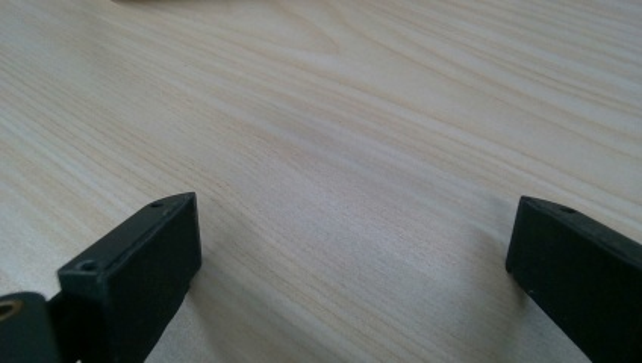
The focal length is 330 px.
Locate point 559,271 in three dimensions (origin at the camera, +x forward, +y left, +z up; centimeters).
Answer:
(6.9, -5.1, -1.9)

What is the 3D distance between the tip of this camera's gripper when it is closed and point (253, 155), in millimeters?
36

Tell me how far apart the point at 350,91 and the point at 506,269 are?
82 millimetres

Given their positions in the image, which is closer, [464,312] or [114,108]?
[464,312]

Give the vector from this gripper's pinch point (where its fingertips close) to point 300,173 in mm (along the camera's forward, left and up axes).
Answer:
(1, 16, 9)

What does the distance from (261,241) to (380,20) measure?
11.0 cm

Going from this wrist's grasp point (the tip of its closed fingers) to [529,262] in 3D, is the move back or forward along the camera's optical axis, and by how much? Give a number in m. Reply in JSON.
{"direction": "back", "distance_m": 0.035}

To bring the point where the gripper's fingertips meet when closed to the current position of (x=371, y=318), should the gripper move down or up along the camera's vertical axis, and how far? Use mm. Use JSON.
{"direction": "down", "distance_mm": 32}

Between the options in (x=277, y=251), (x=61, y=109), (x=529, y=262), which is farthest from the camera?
(x=61, y=109)

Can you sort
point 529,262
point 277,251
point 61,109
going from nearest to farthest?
point 529,262 → point 277,251 → point 61,109

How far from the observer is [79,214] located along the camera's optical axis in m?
0.11

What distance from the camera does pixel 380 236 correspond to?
0.10 m

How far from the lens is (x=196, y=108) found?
125 mm

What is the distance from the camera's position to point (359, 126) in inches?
4.79

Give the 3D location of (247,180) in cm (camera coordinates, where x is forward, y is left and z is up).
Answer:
(11.2, 2.5, 0.0)

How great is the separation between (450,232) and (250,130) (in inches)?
3.04

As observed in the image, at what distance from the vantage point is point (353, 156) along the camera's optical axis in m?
0.12

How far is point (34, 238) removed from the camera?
10.4 cm

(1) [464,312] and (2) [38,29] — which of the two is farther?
(2) [38,29]

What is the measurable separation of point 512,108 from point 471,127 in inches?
0.78

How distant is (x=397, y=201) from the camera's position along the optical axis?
0.11m

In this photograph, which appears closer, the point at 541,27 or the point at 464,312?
the point at 464,312

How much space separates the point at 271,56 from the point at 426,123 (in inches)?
2.70

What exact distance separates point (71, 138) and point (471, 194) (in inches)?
5.66

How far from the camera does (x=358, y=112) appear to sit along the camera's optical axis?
12.4 cm

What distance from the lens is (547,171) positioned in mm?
114

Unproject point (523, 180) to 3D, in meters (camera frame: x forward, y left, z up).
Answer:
(0.112, -0.069, 0.000)
